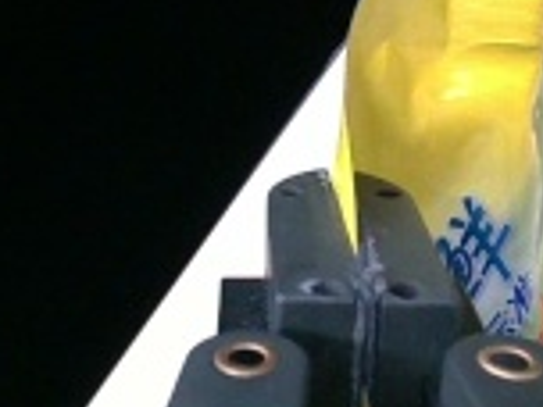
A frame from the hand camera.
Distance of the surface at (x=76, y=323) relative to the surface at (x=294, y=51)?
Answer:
Roughly 540 millimetres.
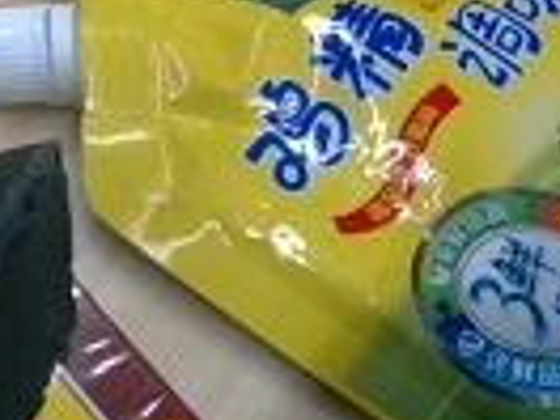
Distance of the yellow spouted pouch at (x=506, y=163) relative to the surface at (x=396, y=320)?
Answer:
Roughly 40 millimetres.
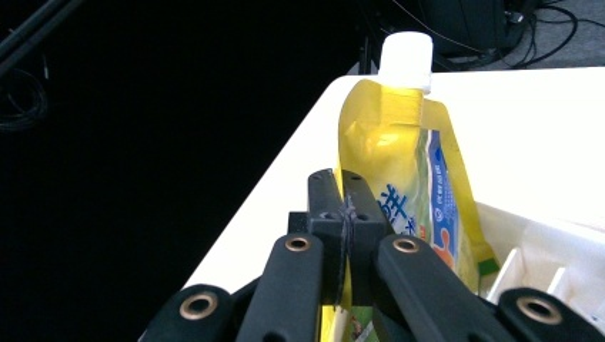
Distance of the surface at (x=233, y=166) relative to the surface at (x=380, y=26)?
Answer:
Roughly 871 millimetres.
